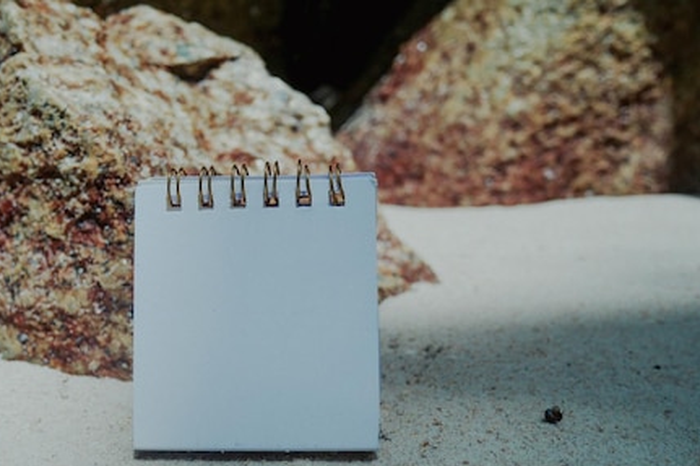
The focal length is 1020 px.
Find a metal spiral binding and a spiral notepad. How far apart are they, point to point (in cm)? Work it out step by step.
Metal spiral binding: pixel (242, 187), depth ≈ 27.2 cm
Spiral notepad: pixel (257, 314), depth ≈ 27.5 cm
Difference across the image ≈ 3.4 cm
Depth difference = 27.5 - 27.2 = 0.3 cm
Distance = √(difference across the image² + depth difference²) = √(3.4² + 0.3²) = 3.4 cm
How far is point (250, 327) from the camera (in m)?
0.276
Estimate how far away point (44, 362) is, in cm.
33.6
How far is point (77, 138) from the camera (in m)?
0.334
